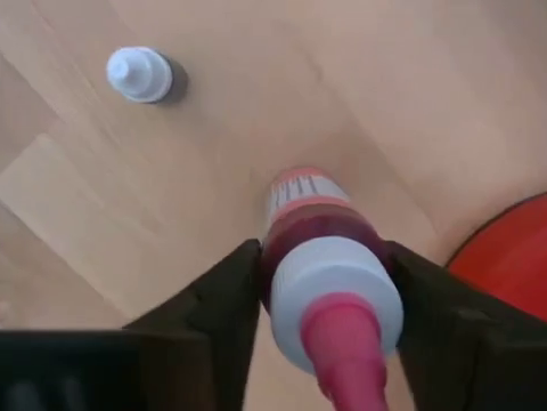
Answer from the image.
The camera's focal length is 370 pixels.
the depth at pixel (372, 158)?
173 mm
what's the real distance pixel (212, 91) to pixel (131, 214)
67 mm
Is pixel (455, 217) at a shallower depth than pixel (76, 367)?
nope
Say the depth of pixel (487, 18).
164 mm
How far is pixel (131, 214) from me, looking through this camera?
171 mm
